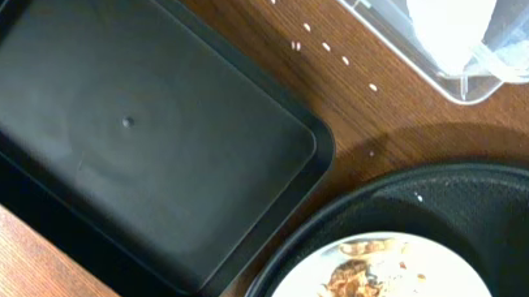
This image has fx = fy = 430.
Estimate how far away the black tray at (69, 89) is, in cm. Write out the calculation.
True size ~ 19.4 cm
Opposite edges: (26, 221), (187, 9)
Apparent size = sqrt((187 - 26)**2 + (221 - 9)**2) = 266 px
Depth = focal length * true size / apparent size = 430 * 19.4 / 266 = 31.4 cm
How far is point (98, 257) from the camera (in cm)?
32.3
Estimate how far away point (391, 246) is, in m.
0.328
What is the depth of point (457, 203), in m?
0.330
